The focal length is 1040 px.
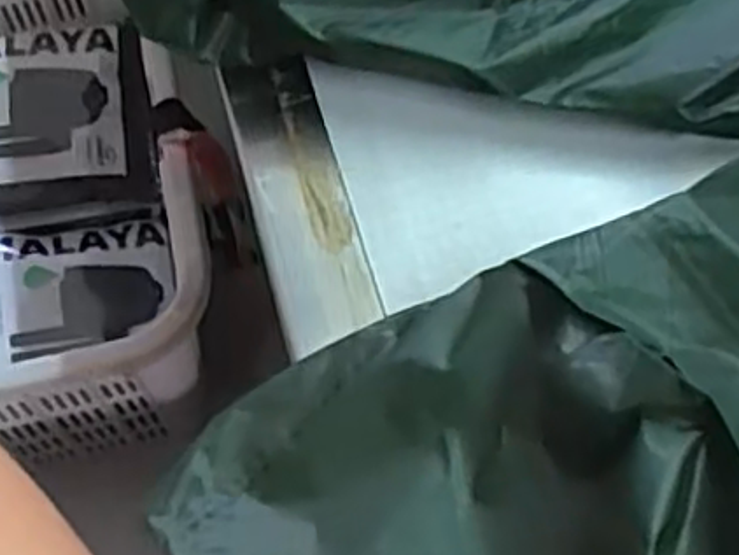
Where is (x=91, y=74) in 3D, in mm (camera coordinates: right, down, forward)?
(-332, -242, 1214)

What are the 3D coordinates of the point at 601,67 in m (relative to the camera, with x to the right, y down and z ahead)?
(0.123, -0.112, 0.549)

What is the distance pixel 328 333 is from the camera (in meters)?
0.520

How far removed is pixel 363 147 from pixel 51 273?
70.5 centimetres

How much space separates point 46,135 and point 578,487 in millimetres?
907

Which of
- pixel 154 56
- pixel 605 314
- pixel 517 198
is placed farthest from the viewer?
pixel 154 56

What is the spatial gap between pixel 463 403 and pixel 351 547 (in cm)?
7.8

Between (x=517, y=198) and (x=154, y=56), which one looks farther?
(x=154, y=56)

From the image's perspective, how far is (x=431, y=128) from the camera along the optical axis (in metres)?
0.571

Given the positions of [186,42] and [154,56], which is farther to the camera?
[154,56]

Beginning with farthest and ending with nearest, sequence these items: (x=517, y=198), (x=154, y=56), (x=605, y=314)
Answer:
(x=154, y=56)
(x=517, y=198)
(x=605, y=314)

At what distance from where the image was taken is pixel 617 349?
17.06 inches

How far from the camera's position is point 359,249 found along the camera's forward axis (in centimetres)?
54.1

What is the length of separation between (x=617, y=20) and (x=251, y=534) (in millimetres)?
326

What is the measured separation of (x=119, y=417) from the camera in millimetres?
1141

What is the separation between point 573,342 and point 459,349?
0.054 meters

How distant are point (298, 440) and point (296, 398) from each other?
2.3 cm

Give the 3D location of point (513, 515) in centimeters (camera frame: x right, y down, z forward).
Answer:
(6.0, 9.8, 44.7)

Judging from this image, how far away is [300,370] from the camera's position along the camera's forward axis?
0.504 meters

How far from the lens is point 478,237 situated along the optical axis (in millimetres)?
543

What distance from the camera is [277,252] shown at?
0.543 m

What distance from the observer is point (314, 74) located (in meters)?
0.574

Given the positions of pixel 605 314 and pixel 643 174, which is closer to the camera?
pixel 605 314
